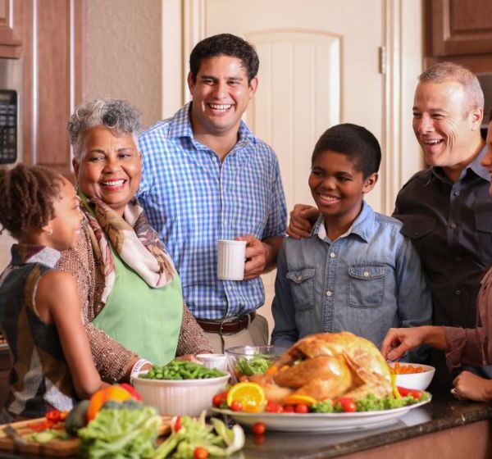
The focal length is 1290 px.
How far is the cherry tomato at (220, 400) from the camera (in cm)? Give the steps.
Edges: (220, 392), (220, 408)
True size ≈ 2.7 cm
Apparent size = 408 - 392 = 16 px
Distance = focal length × true size / apparent size = 1290 × 2.7 / 16 = 217.7 cm
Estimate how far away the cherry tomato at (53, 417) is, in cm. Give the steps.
Edges: (45, 416), (61, 416)
True size ≈ 2.6 cm
Apparent size = 61 - 45 = 16 px
Distance = focal length × true size / apparent size = 1290 × 2.6 / 16 = 209.6 cm
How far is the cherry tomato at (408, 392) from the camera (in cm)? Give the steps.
Edges: (398, 390), (422, 395)
True size ≈ 4.5 cm
Apparent size = √((422 - 398)² + (395 - 390)²) = 25 px
Distance = focal length × true size / apparent size = 1290 × 4.5 / 25 = 232.2 cm
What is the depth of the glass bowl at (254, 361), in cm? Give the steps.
Edges: (227, 365), (285, 348)
True size ≈ 11.1 cm
Apparent size = √((285 - 227)² + (365 - 348)²) = 60 px
Distance = focal length × true size / apparent size = 1290 × 11.1 / 60 = 238.7 cm
